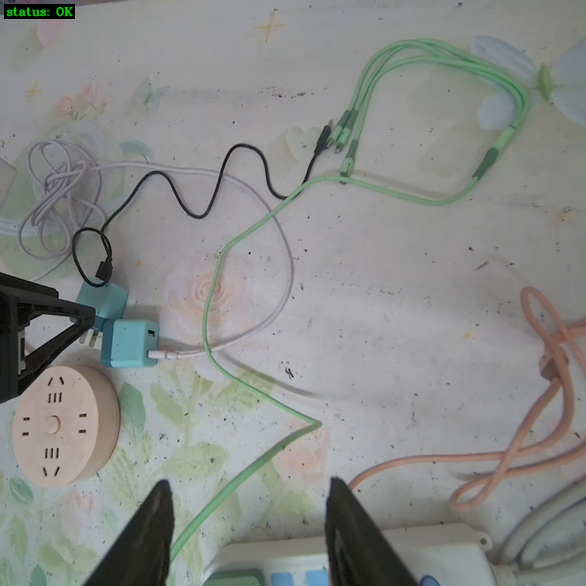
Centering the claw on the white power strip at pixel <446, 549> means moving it 12 centimeters right and 12 centimeters down.
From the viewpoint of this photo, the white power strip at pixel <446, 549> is 20 centimeters away.
